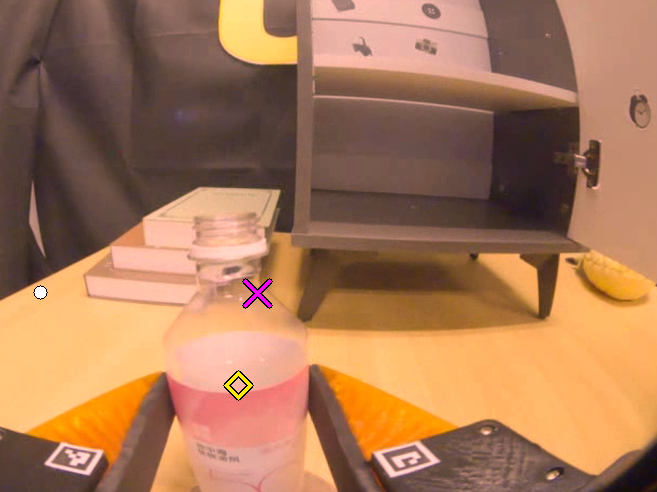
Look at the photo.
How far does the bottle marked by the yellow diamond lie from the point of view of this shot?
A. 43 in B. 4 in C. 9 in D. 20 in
B
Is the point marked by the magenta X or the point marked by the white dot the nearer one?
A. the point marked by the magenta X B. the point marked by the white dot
A
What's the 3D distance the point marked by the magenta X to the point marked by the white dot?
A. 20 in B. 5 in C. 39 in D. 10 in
A
